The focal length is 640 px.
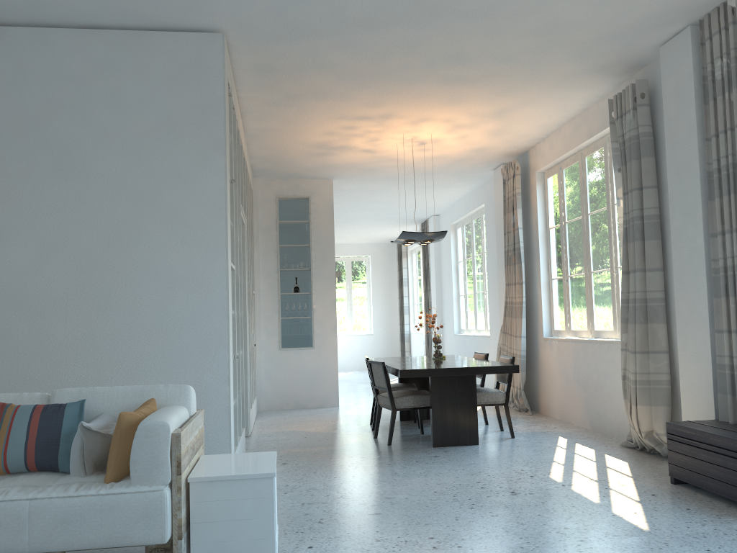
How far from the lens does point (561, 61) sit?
522 centimetres

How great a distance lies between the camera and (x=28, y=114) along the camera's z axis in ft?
14.0

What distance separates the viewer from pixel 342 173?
8.80 metres

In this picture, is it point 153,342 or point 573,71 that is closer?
point 153,342

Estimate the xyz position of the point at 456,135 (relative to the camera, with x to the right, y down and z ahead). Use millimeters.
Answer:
(990, -1680, 7170)

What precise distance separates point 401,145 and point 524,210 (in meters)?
1.84

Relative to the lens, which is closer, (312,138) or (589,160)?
(589,160)

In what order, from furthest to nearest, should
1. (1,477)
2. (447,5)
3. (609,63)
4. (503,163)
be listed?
(503,163)
(609,63)
(447,5)
(1,477)

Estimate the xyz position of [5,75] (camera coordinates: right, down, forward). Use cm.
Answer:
(-243, -139, 426)

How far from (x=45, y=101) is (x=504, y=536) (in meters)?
3.96

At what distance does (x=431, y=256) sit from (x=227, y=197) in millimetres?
8499

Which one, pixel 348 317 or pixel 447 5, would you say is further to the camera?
pixel 348 317

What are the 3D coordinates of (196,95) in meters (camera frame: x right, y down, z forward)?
(-1.19, -1.31, 4.42)

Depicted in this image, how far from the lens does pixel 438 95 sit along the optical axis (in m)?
5.90

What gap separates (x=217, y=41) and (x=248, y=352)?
132 inches

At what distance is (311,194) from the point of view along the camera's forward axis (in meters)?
9.10

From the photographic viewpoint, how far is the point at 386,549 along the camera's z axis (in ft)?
10.5

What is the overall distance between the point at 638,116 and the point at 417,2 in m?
2.17

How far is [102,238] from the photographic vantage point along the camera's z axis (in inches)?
168

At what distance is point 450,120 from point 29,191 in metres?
4.08

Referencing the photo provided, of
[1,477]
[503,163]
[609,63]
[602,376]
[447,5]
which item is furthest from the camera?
[503,163]

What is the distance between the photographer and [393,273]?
54.1ft

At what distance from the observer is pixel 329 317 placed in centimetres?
902
